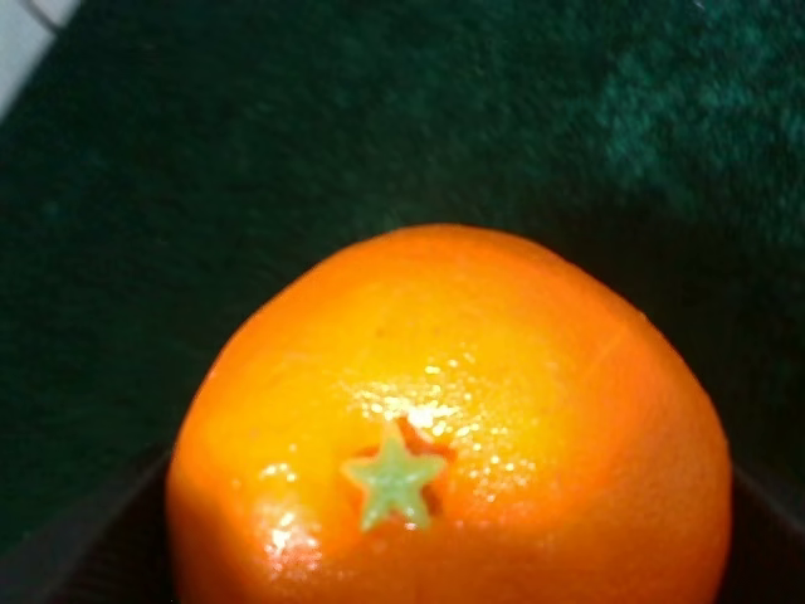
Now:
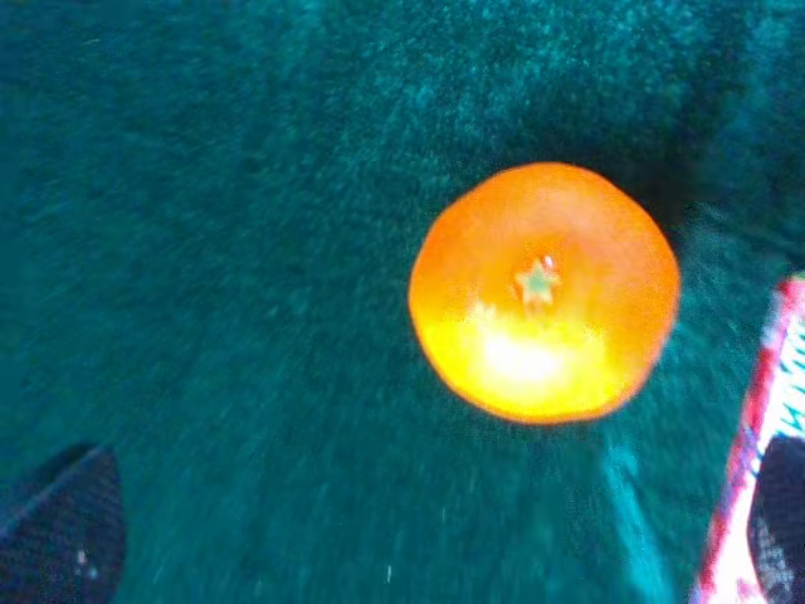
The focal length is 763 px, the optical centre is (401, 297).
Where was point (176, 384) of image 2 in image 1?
out of view
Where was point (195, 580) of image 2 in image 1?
out of view
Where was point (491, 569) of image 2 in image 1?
out of view
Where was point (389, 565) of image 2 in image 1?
out of view
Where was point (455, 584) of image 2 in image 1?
out of view
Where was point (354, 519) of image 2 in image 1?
out of view
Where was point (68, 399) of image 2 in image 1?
out of view
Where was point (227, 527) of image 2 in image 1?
out of view
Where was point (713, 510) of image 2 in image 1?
out of view
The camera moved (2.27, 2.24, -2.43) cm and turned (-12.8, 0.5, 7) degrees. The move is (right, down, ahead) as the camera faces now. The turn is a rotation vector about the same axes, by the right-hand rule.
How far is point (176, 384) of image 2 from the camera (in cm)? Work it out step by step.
Same point in image 1: out of view, so can't triangulate
Depth by eye ~ 27.0 cm
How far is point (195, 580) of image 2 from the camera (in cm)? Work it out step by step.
Same point in image 1: out of view, so can't triangulate
Depth by eye ~ 26.9 cm
